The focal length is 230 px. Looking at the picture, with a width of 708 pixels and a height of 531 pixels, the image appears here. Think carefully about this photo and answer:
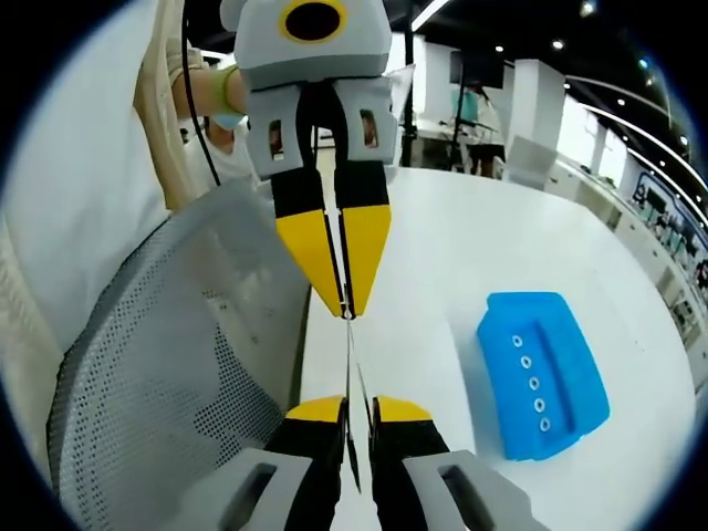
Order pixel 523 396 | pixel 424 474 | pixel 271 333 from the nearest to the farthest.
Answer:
pixel 424 474 < pixel 523 396 < pixel 271 333

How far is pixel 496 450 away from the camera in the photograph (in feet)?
0.465

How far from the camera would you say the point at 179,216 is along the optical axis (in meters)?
0.154

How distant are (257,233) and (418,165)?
2.807m

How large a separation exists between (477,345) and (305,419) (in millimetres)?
212

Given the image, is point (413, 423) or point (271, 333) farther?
point (271, 333)

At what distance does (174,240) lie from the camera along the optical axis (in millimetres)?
153

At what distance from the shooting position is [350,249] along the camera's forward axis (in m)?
0.092

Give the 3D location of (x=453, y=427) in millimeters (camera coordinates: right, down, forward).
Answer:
(85, 127, 165)

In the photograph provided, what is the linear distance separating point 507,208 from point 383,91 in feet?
1.804

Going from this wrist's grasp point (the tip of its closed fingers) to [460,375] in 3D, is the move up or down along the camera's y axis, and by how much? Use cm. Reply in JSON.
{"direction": "down", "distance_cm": 2.9}

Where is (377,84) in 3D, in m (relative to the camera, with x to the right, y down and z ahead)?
(0.011, -0.107, 0.091)

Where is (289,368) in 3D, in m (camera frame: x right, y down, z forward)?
(-0.075, 0.095, 0.240)

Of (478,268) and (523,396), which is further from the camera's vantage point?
(478,268)

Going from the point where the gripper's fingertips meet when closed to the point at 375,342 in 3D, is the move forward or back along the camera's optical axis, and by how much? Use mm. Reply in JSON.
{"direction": "forward", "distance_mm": 106}

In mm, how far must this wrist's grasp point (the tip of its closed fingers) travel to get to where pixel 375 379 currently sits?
83

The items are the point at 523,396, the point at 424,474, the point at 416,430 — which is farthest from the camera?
the point at 523,396

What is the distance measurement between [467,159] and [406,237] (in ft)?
6.970

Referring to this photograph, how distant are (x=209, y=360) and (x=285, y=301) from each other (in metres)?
0.114

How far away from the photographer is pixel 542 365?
0.633ft

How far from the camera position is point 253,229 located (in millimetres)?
233

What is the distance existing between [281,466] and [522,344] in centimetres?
27.4

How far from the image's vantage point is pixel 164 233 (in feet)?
0.465

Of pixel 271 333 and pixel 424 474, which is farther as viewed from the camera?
pixel 271 333

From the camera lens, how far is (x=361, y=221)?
93 mm

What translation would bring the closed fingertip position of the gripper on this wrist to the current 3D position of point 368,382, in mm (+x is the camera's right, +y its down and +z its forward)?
(7, 29, 75)

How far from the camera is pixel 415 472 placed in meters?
0.044
